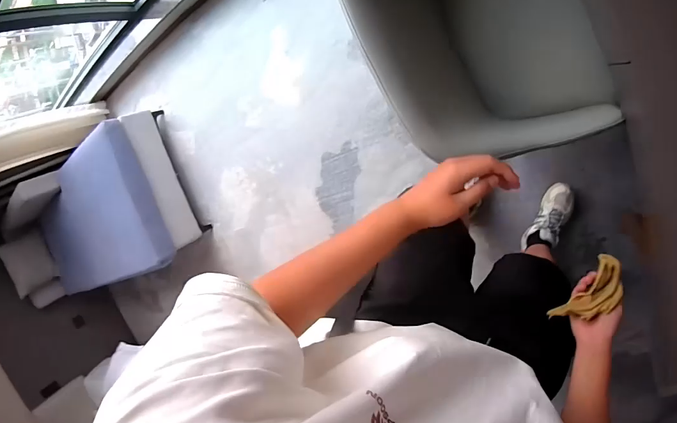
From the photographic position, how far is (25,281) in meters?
2.002

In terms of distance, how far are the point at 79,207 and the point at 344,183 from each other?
1.417m

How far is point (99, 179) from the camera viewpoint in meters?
1.640

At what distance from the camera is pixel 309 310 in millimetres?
451

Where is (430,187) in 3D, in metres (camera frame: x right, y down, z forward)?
(0.106, -0.028, 0.448)

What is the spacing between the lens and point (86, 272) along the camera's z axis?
1986 mm

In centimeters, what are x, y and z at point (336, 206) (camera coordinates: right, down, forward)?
(-0.9, -1.9, 161.8)

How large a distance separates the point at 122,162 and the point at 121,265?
567 mm

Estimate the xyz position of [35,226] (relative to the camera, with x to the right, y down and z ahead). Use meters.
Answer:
(-1.984, 0.073, 2.028)

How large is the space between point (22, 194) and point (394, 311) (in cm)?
201.4

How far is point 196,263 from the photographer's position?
2.111 metres

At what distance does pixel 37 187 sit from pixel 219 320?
6.463ft

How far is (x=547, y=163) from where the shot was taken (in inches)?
46.31

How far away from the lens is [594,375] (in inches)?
17.68

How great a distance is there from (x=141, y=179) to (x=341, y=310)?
140.4cm

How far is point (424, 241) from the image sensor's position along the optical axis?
0.685 metres

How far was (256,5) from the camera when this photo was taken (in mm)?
1485
